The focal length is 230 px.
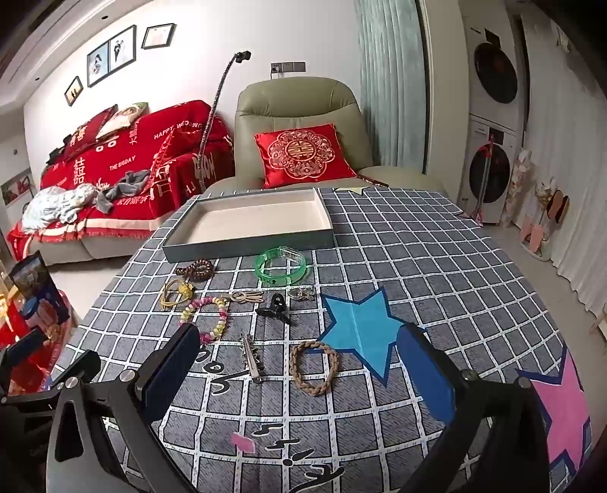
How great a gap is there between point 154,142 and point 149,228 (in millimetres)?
825

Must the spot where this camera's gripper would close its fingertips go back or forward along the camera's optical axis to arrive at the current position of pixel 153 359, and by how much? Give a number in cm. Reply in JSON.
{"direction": "back", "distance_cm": 5.9}

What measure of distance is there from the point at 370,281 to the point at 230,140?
1579 mm

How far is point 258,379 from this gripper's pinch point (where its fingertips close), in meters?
0.111

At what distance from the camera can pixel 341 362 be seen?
0.702 feet

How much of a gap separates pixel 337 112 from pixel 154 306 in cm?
133.3

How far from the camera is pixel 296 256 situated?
0.349m

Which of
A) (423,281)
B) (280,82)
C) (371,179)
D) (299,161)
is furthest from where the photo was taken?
(280,82)

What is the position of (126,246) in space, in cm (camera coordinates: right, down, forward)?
(-101.3, -7.6, 111.6)

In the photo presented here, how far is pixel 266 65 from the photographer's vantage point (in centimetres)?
130.0

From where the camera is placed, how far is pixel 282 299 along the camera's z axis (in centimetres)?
26.7

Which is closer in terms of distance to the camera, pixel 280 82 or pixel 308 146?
pixel 308 146

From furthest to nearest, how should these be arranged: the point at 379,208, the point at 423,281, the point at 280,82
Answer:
the point at 280,82, the point at 379,208, the point at 423,281

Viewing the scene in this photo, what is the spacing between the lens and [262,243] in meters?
0.361

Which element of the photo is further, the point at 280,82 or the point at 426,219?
the point at 280,82

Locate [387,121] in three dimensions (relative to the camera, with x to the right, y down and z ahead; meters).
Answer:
(0.511, -0.782, 1.086)

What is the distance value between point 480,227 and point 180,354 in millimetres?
585

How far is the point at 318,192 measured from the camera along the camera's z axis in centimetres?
49.9

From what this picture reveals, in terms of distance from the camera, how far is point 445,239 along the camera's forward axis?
0.385 m

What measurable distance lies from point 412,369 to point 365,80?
5.867 feet

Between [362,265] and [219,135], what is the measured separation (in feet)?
5.013

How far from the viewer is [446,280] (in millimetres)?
296

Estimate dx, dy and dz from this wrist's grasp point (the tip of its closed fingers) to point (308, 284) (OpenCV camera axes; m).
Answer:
(0.014, -0.003, 0.182)

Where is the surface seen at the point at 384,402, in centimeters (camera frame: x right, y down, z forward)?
(7.9, 13.0, 17.3)

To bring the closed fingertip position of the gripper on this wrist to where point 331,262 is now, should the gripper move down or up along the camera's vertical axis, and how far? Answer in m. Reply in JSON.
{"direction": "up", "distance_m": 0.031}

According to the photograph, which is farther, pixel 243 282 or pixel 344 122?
pixel 344 122

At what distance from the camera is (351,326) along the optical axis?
0.251m
